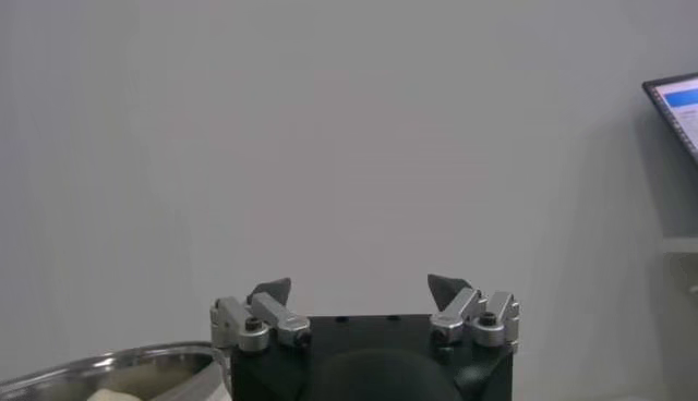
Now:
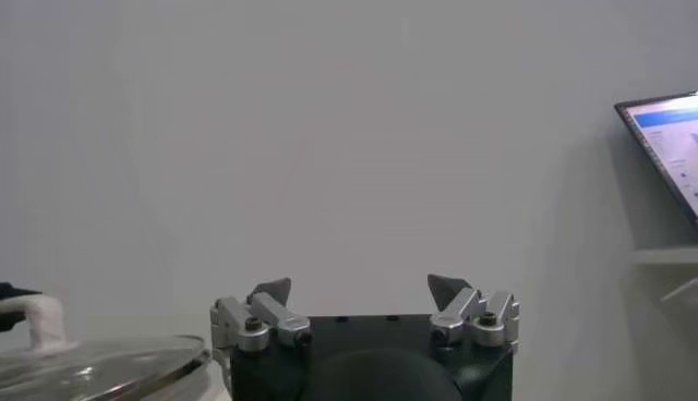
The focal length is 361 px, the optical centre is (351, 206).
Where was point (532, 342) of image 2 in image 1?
[550, 334]
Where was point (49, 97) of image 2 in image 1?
[63, 97]
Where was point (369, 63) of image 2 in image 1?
[378, 50]
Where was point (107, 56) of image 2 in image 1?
[116, 53]
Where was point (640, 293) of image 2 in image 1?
[668, 283]
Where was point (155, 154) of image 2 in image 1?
[166, 150]
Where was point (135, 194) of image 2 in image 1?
[149, 190]
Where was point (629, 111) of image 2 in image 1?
[659, 90]
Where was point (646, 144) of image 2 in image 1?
[676, 125]
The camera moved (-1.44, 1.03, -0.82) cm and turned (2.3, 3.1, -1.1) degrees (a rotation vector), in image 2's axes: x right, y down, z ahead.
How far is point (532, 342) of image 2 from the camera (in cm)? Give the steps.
Same point in image 1: (550, 334)
Lens distortion: small
With the camera's turn undone = (550, 334) rotated by (-2.3, -3.1, 1.1) degrees = (525, 350)
Shift in y = 350 - 342 = 8 px, too small to triangulate
Depth: about 59.7 cm
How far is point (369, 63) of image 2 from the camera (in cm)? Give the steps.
Same point in image 1: (378, 50)
Lens distortion: small
With the camera's turn undone = (378, 50) rotated by (-2.3, -3.1, 1.1) degrees = (361, 68)
Shift in x = 361 - 369 = -8 px, too small to triangulate
Depth: about 62.3 cm
